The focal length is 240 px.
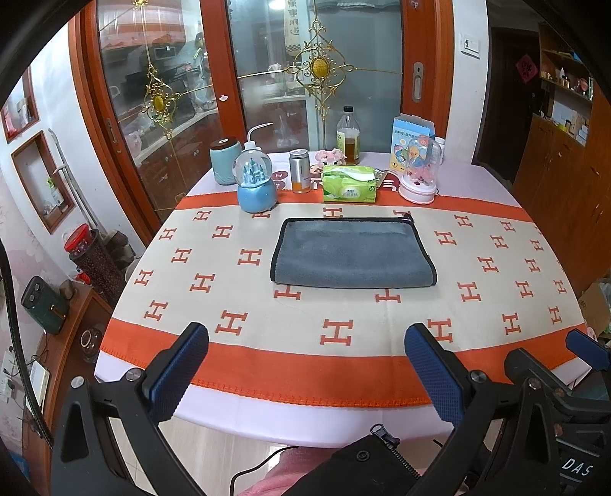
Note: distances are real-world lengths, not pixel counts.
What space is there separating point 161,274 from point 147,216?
101.8cm

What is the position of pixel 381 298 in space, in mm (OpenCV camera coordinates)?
(133, 69, 385)

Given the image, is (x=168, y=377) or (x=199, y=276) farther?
(x=199, y=276)

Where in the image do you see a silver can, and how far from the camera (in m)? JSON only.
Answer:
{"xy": [300, 171], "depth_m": 0.584}

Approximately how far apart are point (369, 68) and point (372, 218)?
59.1 centimetres

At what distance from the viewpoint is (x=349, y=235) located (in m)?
0.480

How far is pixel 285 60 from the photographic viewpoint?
614mm

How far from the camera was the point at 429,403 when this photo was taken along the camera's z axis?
9.96 inches

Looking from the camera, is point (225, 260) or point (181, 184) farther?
point (181, 184)

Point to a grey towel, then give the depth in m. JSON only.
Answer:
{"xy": [353, 254], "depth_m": 0.445}

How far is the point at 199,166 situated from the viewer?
0.997 m

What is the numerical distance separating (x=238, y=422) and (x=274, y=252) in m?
0.303

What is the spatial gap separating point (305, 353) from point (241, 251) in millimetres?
260

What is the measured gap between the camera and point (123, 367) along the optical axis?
0.306m

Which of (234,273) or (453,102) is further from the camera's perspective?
(453,102)

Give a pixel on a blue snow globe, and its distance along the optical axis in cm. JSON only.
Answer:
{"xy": [256, 187], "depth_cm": 53.2}

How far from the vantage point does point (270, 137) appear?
861 mm

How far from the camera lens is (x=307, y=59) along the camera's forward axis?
601mm

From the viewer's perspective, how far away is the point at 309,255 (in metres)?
0.448

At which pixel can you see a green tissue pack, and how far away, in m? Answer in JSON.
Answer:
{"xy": [350, 184], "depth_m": 0.540}

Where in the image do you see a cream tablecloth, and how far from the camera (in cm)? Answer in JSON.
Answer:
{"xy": [229, 267], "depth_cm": 46.0}

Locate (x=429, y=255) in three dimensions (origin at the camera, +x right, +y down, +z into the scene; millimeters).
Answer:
(260, -7, 442)
